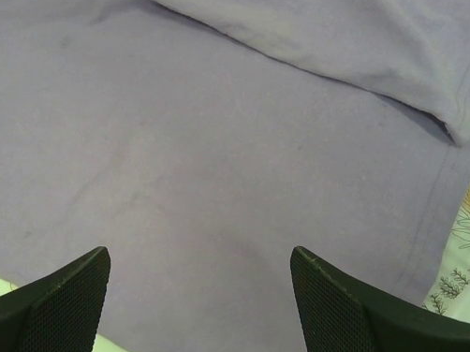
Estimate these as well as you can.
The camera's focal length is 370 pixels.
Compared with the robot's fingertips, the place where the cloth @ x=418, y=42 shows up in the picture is higher.
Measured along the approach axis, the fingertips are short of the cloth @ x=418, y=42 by 6.8 inches.
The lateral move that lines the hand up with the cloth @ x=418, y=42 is 6.0 inches to the right.
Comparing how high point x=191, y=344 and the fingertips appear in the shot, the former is lower.
